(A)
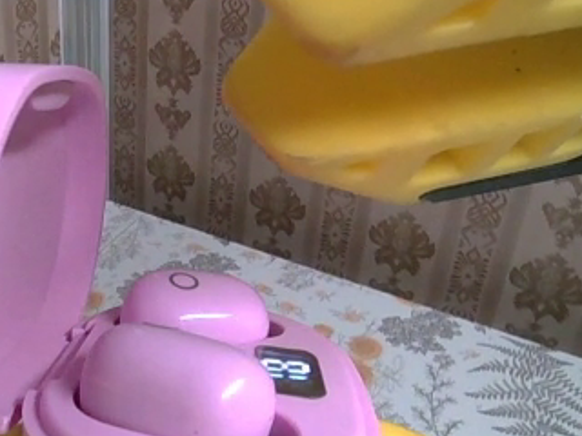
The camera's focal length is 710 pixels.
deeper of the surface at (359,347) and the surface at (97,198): The surface at (359,347)
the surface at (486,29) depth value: 6.8 cm
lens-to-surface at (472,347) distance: 64.3 cm
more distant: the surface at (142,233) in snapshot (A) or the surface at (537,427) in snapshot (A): The surface at (142,233) in snapshot (A)
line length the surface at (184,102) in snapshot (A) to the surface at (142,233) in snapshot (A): 15.9 cm
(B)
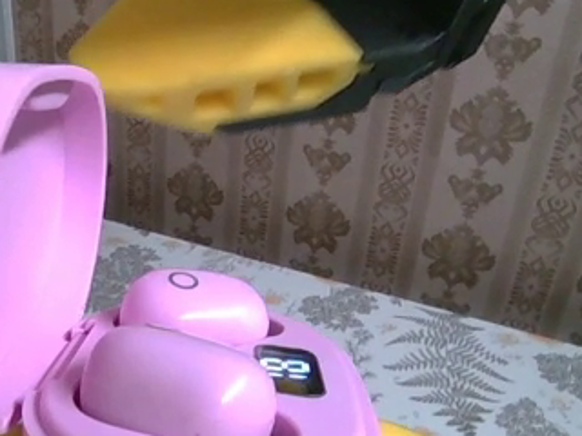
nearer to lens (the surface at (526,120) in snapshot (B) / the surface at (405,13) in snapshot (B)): The surface at (405,13) in snapshot (B)
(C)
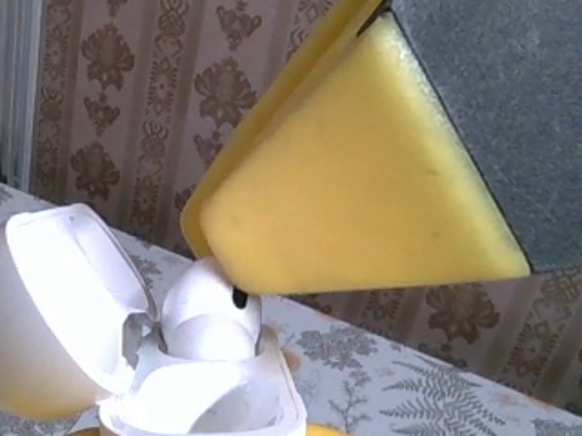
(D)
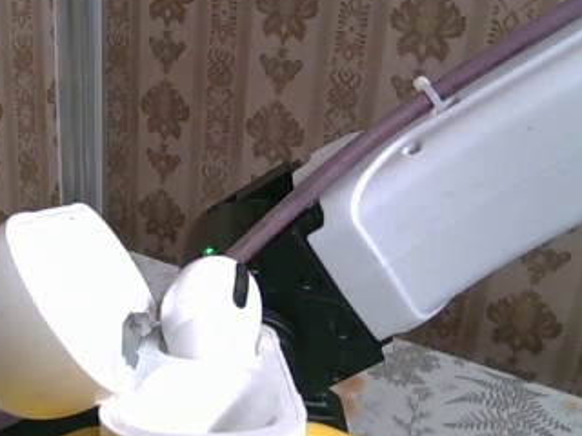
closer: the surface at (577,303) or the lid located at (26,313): The lid located at (26,313)
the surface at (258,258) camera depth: 23.4 cm
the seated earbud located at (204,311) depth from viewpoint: 8.9 cm
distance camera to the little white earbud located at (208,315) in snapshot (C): 9.1 cm
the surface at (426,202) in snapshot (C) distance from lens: 8.7 cm
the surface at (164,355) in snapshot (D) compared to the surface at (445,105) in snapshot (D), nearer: The surface at (164,355) in snapshot (D)
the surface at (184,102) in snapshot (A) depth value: 79.6 cm
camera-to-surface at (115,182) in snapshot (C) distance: 80.0 cm
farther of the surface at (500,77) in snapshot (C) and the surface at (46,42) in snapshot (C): The surface at (46,42) in snapshot (C)
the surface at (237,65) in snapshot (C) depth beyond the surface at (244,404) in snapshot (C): 61.8 cm
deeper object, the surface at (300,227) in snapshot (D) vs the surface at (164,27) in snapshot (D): The surface at (164,27) in snapshot (D)
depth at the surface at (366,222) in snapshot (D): 23.4 cm
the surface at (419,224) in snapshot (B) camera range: 71.9 cm
